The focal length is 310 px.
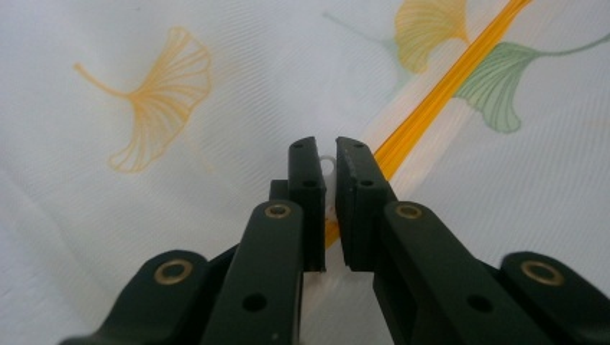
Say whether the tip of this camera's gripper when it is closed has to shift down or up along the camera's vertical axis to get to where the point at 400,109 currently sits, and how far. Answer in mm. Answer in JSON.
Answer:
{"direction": "up", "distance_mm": 24}

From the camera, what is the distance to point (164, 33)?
0.143 meters

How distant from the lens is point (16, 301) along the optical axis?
0.114 metres

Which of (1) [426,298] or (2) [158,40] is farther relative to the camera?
(2) [158,40]

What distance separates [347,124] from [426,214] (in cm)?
7.3

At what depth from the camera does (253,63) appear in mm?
142

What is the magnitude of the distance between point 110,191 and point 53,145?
3.1cm

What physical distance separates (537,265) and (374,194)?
3.6 centimetres

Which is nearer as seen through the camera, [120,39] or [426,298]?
[426,298]

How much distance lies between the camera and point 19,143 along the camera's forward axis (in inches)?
5.04

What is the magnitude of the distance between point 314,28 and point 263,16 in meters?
0.024

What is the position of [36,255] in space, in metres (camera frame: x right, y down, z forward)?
(-0.104, 0.032, 0.120)

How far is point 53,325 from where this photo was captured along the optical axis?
0.112 meters

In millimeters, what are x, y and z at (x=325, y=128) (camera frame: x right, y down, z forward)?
(9, -19, 137)

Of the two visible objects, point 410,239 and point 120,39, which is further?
point 120,39

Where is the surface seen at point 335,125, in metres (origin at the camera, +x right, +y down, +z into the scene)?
(0.013, -0.021, 0.137)

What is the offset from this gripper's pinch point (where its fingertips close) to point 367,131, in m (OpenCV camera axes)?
(0.022, -0.013, 0.027)

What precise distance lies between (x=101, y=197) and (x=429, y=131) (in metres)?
0.144

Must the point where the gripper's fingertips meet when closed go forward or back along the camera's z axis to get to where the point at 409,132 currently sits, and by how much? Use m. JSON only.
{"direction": "forward", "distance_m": 0.028}

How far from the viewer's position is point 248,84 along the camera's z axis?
14.2cm

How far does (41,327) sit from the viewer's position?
0.112 m

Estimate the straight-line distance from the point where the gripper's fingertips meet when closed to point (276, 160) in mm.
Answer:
33

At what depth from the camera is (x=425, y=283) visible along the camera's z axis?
5.4 centimetres

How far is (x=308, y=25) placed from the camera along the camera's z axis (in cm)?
14.4

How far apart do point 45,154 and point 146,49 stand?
0.062 m
